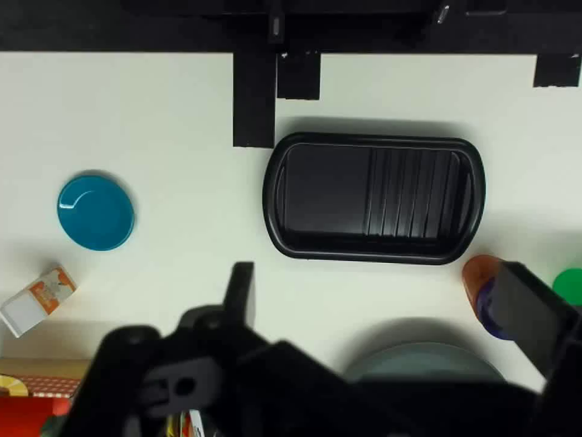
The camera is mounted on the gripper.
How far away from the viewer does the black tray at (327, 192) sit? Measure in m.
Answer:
0.546 m from the camera.
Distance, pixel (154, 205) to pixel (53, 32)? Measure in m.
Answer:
0.697 m
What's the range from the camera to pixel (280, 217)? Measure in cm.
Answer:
I'd say 55.2 cm.
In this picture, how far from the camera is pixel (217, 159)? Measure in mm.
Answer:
Roughly 545 mm from the viewpoint.
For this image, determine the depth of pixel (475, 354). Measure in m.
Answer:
About 0.576 m.
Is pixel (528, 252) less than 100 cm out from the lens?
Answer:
Yes
